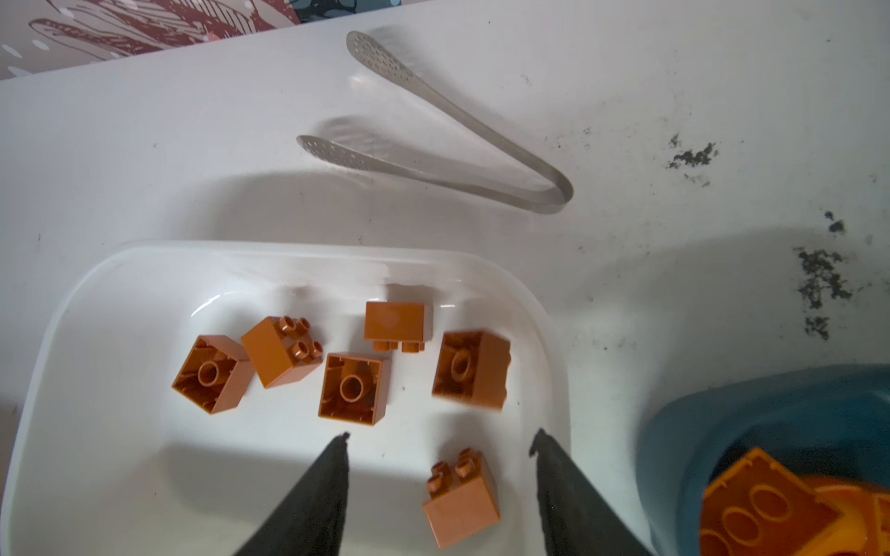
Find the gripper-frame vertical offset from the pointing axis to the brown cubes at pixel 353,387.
down: 4.5 centimeters
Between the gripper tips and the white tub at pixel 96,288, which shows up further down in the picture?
the gripper tips
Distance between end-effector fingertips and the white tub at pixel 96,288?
19.2 centimeters
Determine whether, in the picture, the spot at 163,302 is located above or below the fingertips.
above
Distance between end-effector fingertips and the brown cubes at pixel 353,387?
9.5 centimeters
